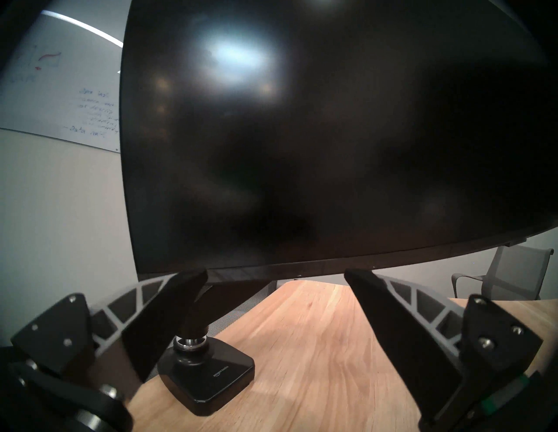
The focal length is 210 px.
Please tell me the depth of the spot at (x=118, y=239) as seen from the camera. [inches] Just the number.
50.9

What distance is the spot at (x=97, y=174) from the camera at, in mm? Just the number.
1127

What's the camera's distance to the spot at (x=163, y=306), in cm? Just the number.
7.6

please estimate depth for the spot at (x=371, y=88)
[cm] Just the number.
15.2

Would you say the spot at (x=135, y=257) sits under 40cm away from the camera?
Yes.

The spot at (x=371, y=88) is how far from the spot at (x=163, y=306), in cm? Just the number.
19.3

